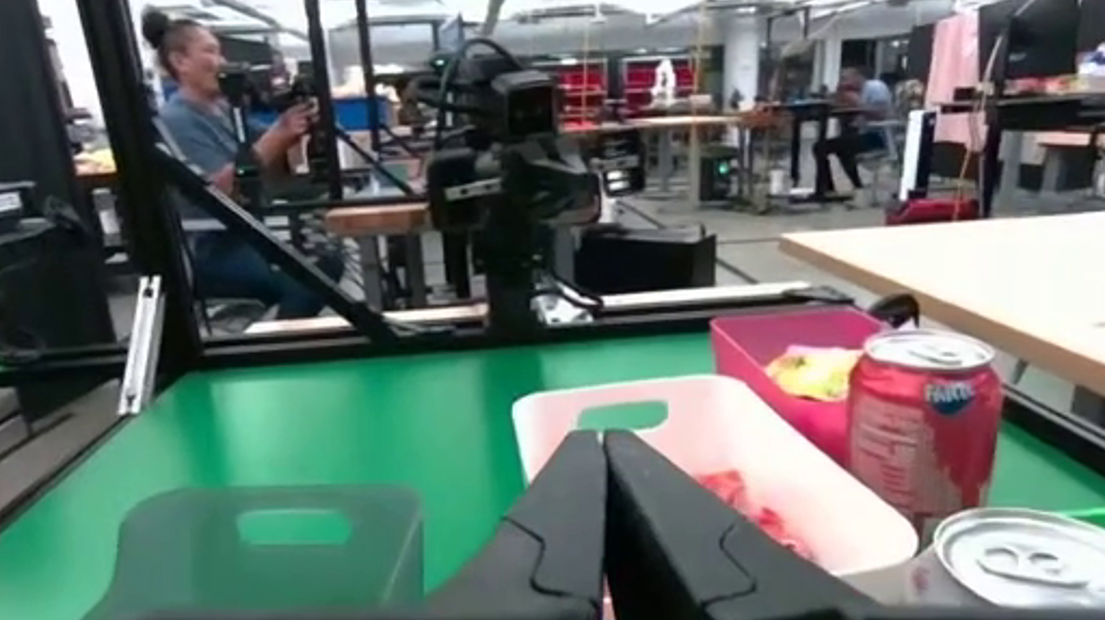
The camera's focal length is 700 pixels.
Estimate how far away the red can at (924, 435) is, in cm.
33.8
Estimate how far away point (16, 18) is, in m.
2.556
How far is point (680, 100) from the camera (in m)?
4.775
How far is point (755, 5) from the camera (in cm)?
454.7
